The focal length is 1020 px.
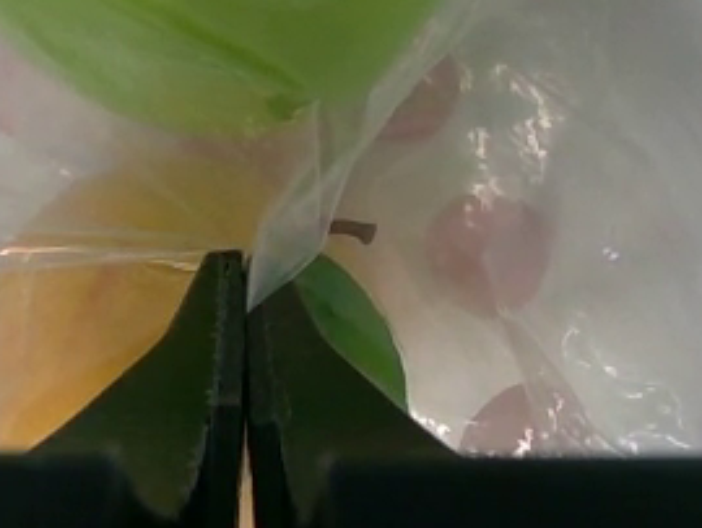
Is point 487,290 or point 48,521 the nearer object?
point 48,521

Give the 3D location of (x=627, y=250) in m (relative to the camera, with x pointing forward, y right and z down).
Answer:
(0.204, 0.053, -0.003)

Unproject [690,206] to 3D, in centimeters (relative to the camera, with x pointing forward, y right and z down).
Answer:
(19.7, 6.3, -1.1)

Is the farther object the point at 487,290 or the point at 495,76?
the point at 487,290

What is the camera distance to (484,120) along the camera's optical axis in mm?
202

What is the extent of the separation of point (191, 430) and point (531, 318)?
0.466 feet

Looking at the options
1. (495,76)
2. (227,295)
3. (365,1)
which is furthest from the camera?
(495,76)

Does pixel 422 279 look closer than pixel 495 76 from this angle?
No

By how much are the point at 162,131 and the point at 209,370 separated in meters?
0.072

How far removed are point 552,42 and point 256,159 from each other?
65 mm

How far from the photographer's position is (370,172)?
0.212m

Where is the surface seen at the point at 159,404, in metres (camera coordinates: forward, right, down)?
(0.092, -0.017, 0.012)

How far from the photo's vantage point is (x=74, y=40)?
0.496ft

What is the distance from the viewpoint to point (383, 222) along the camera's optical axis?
217 mm

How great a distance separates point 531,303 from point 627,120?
0.146 ft

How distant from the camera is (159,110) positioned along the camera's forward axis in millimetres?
158

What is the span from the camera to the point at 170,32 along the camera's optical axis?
0.477ft

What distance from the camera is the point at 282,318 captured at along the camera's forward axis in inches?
4.61

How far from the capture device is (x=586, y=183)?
0.201 m

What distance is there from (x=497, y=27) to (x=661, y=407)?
8.5 centimetres

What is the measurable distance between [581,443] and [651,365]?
0.080ft

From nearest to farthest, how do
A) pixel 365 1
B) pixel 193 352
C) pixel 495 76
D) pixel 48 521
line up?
pixel 48 521, pixel 193 352, pixel 365 1, pixel 495 76

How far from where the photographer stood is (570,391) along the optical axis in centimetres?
22.3
